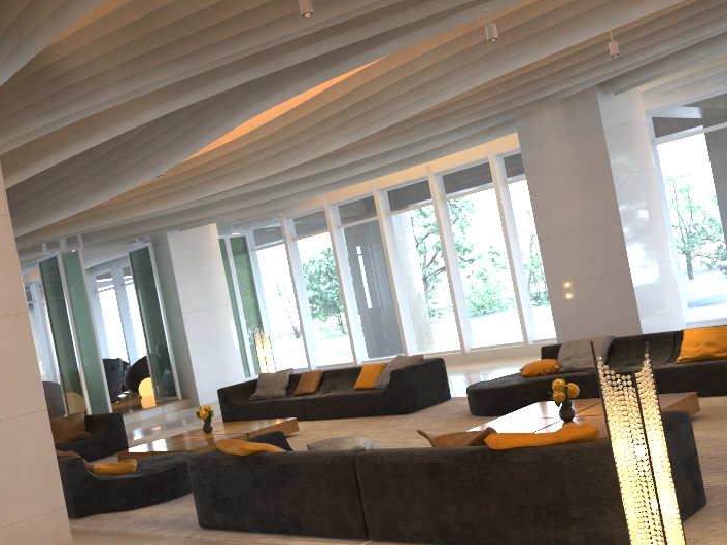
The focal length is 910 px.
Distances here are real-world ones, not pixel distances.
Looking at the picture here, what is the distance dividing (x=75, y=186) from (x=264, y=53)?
19.5ft

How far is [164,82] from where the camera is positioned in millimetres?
7259

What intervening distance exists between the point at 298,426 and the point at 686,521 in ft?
22.4

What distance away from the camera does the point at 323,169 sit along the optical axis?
44.7 ft

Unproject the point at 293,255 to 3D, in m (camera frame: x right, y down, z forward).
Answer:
(-1.48, -0.36, 19.47)

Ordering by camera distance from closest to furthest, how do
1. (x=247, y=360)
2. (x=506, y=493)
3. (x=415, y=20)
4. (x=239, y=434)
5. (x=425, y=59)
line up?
(x=506, y=493)
(x=415, y=20)
(x=425, y=59)
(x=239, y=434)
(x=247, y=360)

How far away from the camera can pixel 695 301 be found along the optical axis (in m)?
13.8

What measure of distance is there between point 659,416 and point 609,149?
8117mm

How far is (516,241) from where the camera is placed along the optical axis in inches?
621

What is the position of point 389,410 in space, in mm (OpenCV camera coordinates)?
(329, 1737, 11411)

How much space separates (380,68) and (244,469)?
4.85 metres

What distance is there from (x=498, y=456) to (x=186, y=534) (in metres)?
3.06

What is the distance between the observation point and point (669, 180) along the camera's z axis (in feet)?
45.4

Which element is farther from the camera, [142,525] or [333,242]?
[333,242]

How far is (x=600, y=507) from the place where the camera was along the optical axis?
466 centimetres

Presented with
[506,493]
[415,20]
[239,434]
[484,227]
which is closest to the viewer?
[506,493]

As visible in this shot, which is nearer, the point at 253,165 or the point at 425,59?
the point at 425,59

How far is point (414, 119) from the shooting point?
12211 mm

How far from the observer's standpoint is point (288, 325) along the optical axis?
19993 mm

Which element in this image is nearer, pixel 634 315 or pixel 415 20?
pixel 415 20

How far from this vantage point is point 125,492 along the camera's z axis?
842 cm

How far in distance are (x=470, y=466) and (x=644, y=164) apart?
8.14m

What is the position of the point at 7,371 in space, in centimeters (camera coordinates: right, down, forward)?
(-218, 61, 559)
